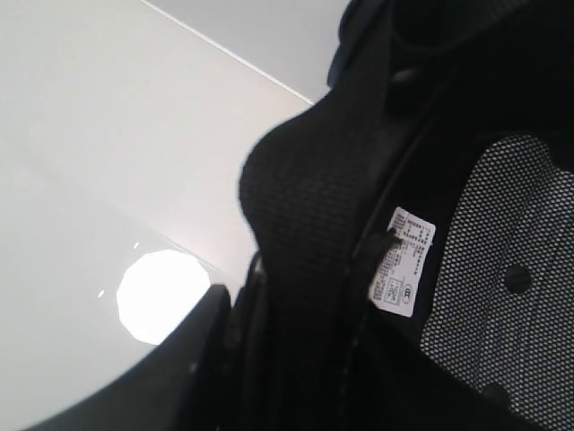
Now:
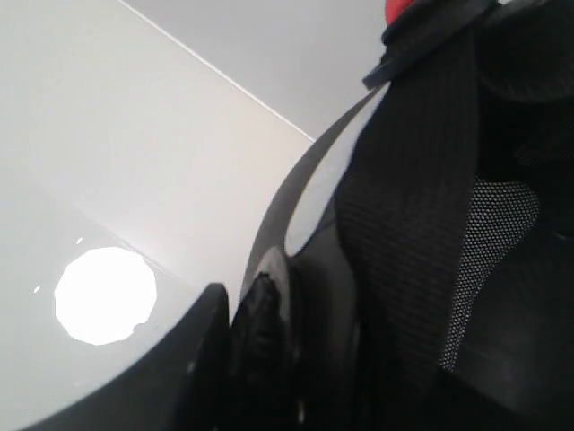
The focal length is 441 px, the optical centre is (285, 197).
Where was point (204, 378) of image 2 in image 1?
on the gripper
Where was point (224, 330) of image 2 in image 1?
on the gripper
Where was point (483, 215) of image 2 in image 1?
out of view
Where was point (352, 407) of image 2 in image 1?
on the gripper
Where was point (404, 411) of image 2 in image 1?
on the gripper
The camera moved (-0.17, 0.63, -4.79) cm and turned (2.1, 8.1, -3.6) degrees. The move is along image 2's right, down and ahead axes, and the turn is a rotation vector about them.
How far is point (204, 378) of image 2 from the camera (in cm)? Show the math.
In image 1: it moves with the camera, so can't triangulate
Depth ≈ 8.3 cm
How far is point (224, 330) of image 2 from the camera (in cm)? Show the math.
In image 1: it moves with the camera, so can't triangulate
Depth ≈ 10.1 cm
